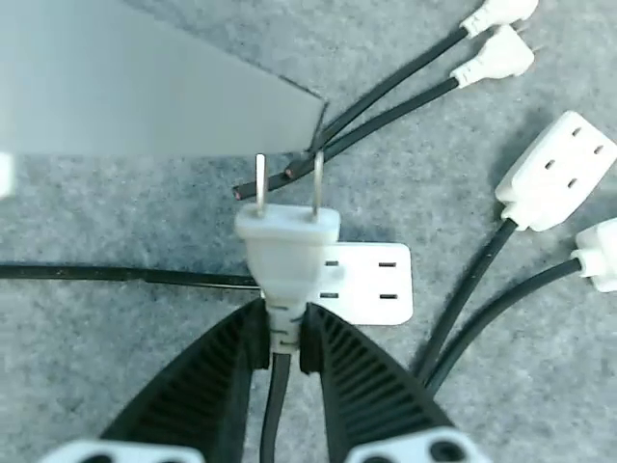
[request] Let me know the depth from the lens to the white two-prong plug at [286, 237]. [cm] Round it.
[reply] 11
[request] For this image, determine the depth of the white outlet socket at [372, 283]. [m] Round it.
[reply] 0.17
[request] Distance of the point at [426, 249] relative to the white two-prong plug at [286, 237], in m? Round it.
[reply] 0.10
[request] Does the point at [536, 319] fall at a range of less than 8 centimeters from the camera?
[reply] Nope
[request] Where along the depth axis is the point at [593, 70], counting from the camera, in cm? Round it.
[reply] 23
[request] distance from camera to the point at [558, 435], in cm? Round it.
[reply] 17
